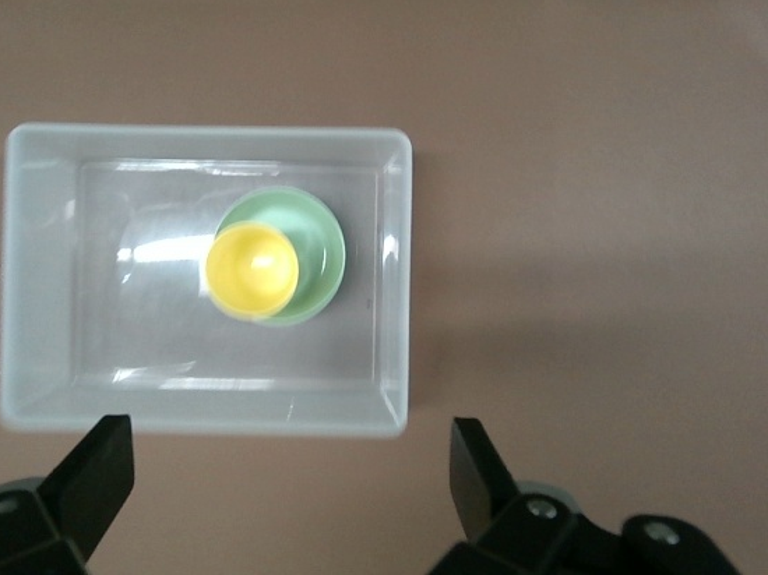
Verify: width of the cup > 7 inches? Return a boolean. -> False
What is the direct line distance between the cup located at (253, 268) and the bowl located at (323, 254), in inches? Number only. -> 3.2
How far away does the box sit from the point where this was shot, in inches? Number only. -> 18.1
What's the camera depth reading for the bowl, in inches? Number only. -> 19.4
